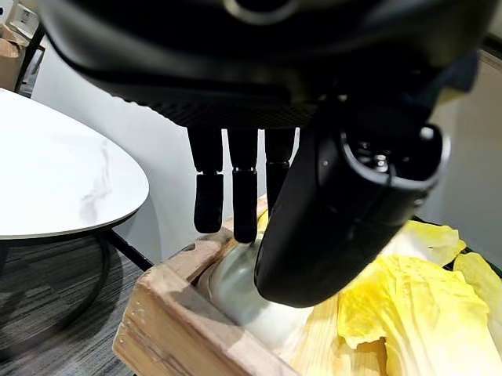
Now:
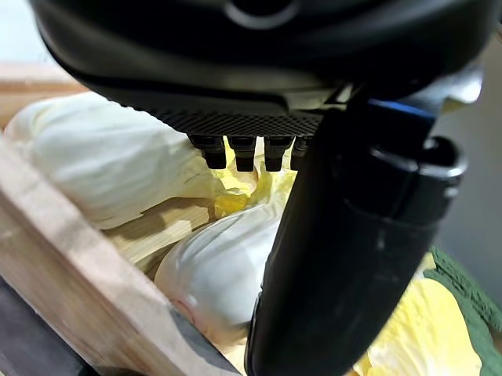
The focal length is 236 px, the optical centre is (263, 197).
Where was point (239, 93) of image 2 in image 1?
on the gripper
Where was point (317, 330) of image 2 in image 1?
on the gripper
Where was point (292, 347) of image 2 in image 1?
on the gripper
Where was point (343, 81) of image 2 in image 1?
on the gripper
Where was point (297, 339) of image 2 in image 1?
on the gripper
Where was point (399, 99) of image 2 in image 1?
on the gripper
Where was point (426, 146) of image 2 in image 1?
on the gripper
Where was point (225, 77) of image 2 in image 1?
on the gripper
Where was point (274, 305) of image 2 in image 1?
on the gripper
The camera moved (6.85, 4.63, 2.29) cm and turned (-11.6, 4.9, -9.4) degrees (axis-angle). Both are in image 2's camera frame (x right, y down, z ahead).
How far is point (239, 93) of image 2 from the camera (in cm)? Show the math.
Same point in image 1: it moves with the camera, so can't triangulate
Estimated depth ≈ 5.2 cm
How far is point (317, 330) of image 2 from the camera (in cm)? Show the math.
Same point in image 1: it moves with the camera, so can't triangulate
Estimated depth ≈ 5.5 cm
